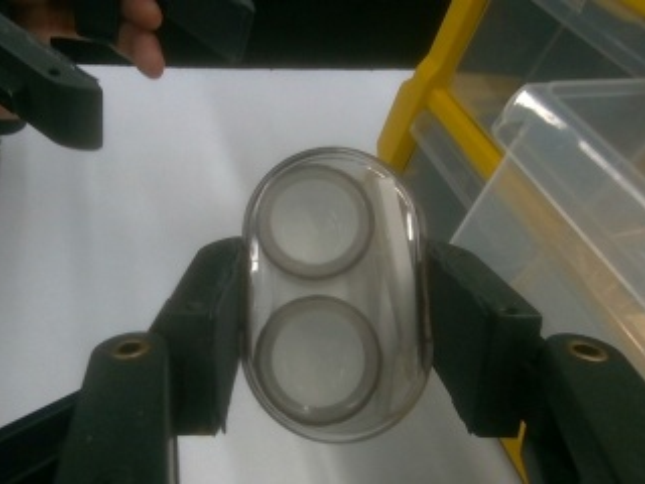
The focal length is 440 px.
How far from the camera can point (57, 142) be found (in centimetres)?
12.0

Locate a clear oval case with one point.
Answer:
(331, 293)

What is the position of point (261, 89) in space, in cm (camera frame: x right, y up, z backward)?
(-6.3, 15.4, -44.0)

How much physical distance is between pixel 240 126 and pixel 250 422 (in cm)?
26.3

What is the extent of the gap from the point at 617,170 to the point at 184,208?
27.8 centimetres

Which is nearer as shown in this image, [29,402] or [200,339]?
[200,339]

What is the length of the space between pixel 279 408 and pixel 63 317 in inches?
8.98

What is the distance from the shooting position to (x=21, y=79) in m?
0.111

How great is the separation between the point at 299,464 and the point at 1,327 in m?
0.184

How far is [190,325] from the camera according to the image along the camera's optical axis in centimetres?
6.5

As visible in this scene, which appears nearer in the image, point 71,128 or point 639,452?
point 639,452

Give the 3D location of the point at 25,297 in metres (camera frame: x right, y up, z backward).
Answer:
(-0.179, -0.033, -0.251)

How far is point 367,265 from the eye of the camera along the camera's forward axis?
0.082 m

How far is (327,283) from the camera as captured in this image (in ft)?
0.262

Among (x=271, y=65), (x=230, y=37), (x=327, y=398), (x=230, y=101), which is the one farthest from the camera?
(x=271, y=65)

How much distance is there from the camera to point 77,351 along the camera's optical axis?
239 mm

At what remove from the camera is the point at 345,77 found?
1.616ft

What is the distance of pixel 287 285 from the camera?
0.080 m
